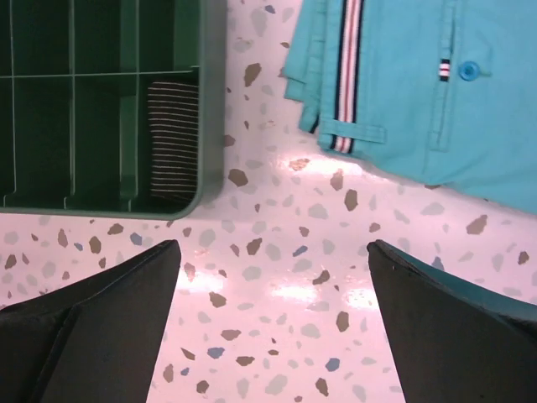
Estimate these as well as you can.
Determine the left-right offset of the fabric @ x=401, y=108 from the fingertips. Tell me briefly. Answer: 10.6 cm to the right.
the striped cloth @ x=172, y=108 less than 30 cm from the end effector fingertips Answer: Yes.
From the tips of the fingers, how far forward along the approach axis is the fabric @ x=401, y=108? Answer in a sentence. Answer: The fabric @ x=401, y=108 is 15.5 cm ahead.
